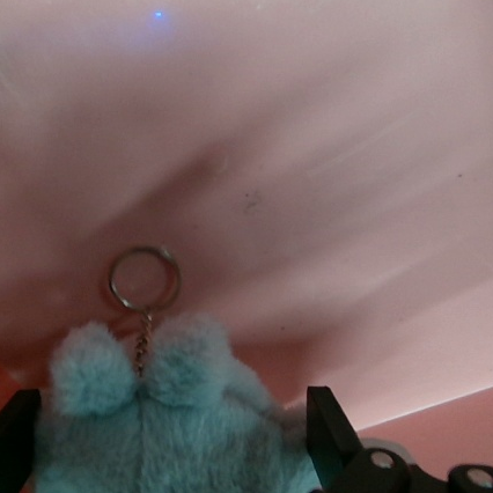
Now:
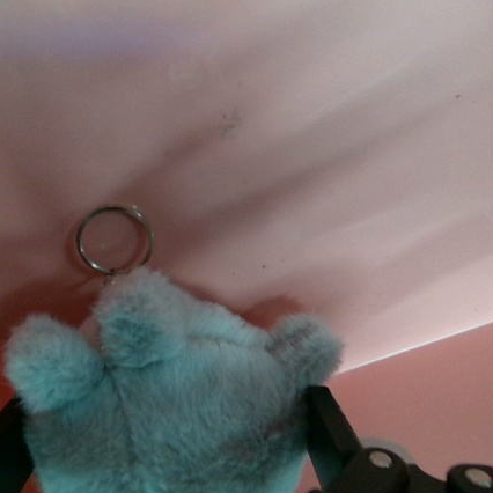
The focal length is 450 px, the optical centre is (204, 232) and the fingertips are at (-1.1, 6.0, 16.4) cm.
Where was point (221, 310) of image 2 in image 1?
[254, 376]
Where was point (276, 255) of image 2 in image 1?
[294, 317]
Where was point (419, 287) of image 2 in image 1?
[432, 347]
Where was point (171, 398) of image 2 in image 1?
[189, 446]
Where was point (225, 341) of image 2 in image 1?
[250, 407]
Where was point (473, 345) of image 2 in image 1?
[490, 405]
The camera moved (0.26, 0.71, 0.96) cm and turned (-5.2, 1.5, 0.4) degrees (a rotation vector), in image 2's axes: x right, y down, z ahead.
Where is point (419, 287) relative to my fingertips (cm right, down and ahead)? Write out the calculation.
Same point in image 1: (432, 347)
Lens distortion: small
Corrected for the turn = (432, 347) rotated by (5.2, -1.5, -0.4) degrees = (414, 302)
Disparity in y = 302 − 287 = 15 px
Pixels from centre = 302 − 232 = 70 px
Depth = (focal length × move down − pixels from centre × move ahead) ÷ disparity = (450 × 0.71 − 70 × 0.96) ÷ 15 = (319.5 − 67.2) ÷ 15 = 252.3 ÷ 15 = 16.8 cm
Right of the camera = (x − centre x) × depth ÷ focal length = (419 − 204) × 16.8 ÷ 450 = 8.0 cm
Down from the camera = (y − centre y) × depth ÷ focal length = (287 − 232) × 16.8 ÷ 450 = 2.1 cm
From the fingertips = (right, down, depth) − fingertips = (8.0, 2.1, 16.8) − (-1.1, 6.0, 16.4) = (9.1, -3.9, 0.4) cm
Would closing now pinch that exact spot? no
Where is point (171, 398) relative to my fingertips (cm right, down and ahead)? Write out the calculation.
Same point in image 1: (189, 446)
Lens distortion: small
Corrected for the turn = (189, 446) rotated by (5.2, -1.5, -0.4) degrees = (179, 398)
Disparity in x = 179 − 171 = 8 px, too small to triangulate
Depth ≈ 13.8 cm
Right of the camera = (x − centre x) × depth ÷ focal length = (171 − 204) × 13.8 ÷ 450 = -1.0 cm
Down from the camera = (y − centre y) × depth ÷ focal length = (398 − 232) × 13.8 ÷ 450 = 5.1 cm
From the fingertips = (right, down, depth) − fingertips = (-1.0, 5.1, 13.8) − (-1.1, 6.0, 16.4) = (0.1, -0.9, -2.6) cm
Would closing now pinch that exact spot? maybe
